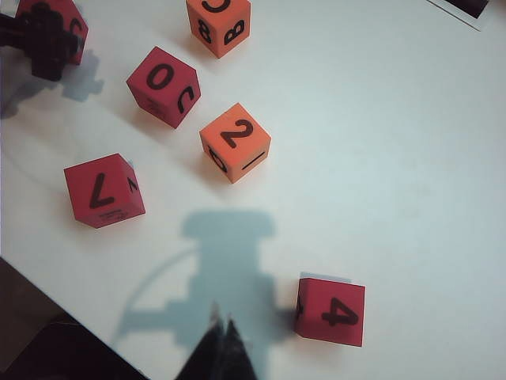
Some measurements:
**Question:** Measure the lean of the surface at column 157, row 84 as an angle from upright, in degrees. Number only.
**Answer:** 88

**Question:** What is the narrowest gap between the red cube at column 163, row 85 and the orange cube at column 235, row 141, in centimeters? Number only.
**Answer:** 4.1

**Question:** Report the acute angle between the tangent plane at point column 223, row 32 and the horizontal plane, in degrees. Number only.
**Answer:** 89

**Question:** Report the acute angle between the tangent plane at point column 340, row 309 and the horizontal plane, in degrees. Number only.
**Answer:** 1

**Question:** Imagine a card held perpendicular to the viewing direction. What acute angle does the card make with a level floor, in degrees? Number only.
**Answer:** 16

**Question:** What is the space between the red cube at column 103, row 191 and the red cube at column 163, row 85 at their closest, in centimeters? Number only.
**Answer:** 6.2

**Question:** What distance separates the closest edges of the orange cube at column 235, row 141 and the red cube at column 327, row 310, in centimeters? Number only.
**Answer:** 11.6

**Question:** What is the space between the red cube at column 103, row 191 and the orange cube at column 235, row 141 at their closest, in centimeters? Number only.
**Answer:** 7.2

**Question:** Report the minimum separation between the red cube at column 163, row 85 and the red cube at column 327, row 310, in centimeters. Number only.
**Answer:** 20.7

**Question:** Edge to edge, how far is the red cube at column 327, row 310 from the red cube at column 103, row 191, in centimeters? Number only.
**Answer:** 16.6

